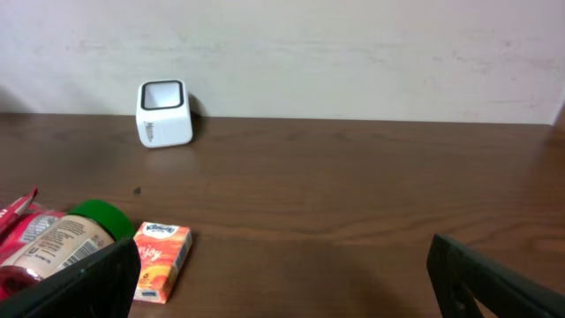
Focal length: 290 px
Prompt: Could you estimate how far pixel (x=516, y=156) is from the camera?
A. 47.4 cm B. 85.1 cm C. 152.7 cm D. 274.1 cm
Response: A. 47.4 cm

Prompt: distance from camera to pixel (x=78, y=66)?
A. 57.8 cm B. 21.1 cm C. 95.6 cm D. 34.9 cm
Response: A. 57.8 cm

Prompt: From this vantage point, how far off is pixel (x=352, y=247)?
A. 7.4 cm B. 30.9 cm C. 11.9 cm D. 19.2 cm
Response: B. 30.9 cm

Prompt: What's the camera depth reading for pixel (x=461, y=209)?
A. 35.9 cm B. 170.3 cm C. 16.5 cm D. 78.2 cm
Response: A. 35.9 cm

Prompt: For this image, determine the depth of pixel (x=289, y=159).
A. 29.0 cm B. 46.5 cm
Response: B. 46.5 cm

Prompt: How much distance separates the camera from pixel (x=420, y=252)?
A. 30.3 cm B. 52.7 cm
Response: A. 30.3 cm

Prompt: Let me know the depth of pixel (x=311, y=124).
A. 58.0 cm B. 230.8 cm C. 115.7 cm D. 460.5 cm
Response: A. 58.0 cm

